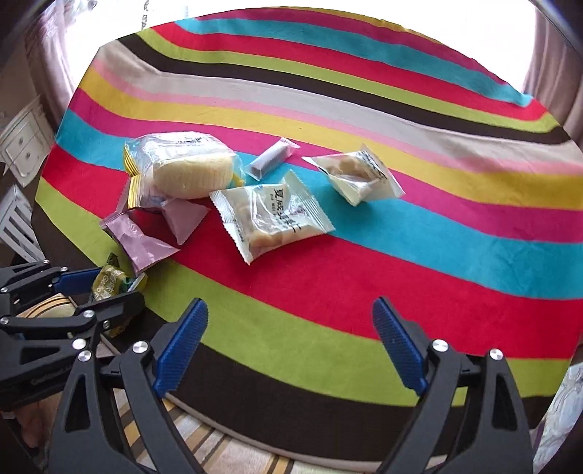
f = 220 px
- Which is further off, the point at x=399, y=168 or the rice cake at x=192, y=175?
- Given the point at x=399, y=168 and the rice cake at x=192, y=175, the farther one from the lens is the point at x=399, y=168.
- Judging by depth only, is the point at x=222, y=271 nearer to the viewer than the small dark candy at x=272, y=159?
- Yes.
- The small dark candy at x=272, y=159 and the point at x=218, y=322: distance, in cm?
- The estimated distance from the point at x=218, y=322 to the small dark candy at x=272, y=159 is 15.2 centimeters.
- Estimate the camera's range to the point at x=405, y=101. Give it in cm.
- The camera is separated from the point at x=405, y=101 by 28.3 centimeters.
- What distance separates the point at x=263, y=417 from the camera, in cm?
- The range from the camera to the point at x=263, y=417 is 10.6 centimeters.
- I'm wondering how far the rice cake at x=192, y=175 is from the point at x=222, y=271. Give it in cm.
- A straight line from the point at x=222, y=271 to the rice cake at x=192, y=175 would be 7.3 centimeters long.
- How far does the point at x=218, y=322 lie from the point of view of this shot, in cm?
- The camera depth at the point at x=218, y=322 is 13.8 centimeters.
